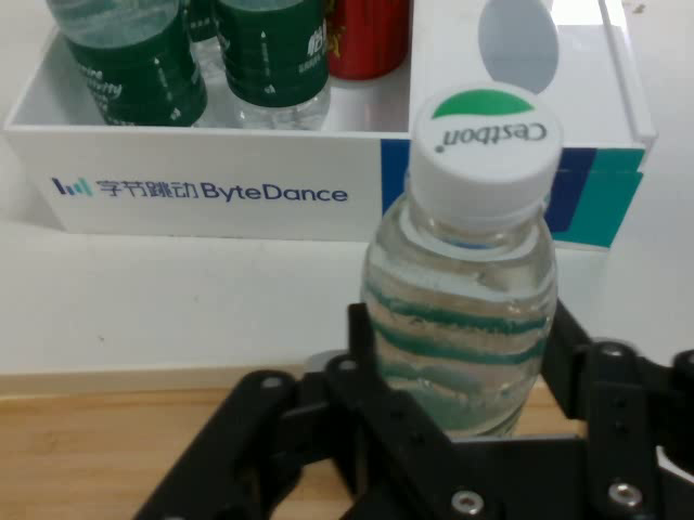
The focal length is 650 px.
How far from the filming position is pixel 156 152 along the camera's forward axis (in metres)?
0.32

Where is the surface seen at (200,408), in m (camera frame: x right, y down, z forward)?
(-0.068, 0.070, 0.304)

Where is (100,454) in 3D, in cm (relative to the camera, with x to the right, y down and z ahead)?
(-11.0, 8.7, 29.4)

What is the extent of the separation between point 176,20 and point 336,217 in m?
0.13

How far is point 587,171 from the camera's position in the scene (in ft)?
0.94

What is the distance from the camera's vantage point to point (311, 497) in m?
0.28

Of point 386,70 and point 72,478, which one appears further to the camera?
point 386,70

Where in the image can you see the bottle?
(467, 315)

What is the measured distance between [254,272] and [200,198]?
48mm

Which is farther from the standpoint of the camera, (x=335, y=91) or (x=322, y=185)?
(x=335, y=91)

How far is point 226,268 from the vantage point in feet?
1.15

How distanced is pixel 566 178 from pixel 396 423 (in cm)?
21.0

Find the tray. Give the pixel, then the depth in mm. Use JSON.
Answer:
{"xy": [217, 206], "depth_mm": 345}

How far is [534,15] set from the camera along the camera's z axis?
0.33 m

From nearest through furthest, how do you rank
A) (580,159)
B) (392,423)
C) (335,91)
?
1. (392,423)
2. (580,159)
3. (335,91)

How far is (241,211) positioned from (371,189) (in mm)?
74

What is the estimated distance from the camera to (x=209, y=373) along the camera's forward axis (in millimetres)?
307

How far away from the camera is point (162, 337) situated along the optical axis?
1.081 ft

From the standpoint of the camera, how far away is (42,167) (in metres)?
0.34
